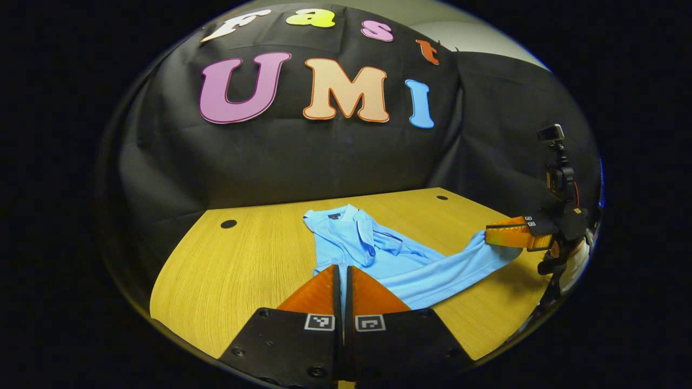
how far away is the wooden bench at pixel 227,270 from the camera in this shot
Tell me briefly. Approximately 25.2 centimetres.
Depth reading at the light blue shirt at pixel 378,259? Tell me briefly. 30.9 centimetres or so.
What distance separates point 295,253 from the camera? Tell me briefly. Depth: 33.2 centimetres.
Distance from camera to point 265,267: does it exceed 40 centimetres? no
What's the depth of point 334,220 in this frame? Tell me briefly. 46.6 centimetres.
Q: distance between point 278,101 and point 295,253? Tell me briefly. Approximately 51.0 centimetres.
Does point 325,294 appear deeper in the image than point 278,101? no
